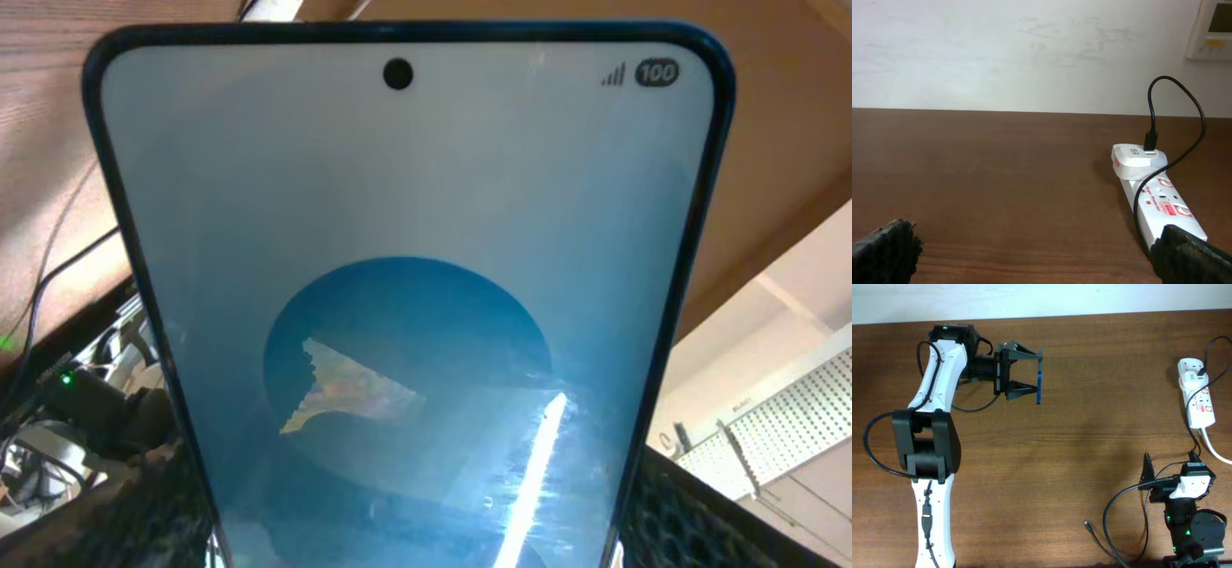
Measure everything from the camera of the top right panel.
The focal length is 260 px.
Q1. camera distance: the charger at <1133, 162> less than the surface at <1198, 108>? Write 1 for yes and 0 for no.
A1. 1

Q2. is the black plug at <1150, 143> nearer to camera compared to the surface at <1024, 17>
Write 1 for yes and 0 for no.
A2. 1

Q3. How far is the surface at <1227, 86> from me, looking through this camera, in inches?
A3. 24

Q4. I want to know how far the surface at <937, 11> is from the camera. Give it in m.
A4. 0.52

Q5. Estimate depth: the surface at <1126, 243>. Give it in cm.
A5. 30

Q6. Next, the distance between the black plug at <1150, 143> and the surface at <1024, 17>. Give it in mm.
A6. 362

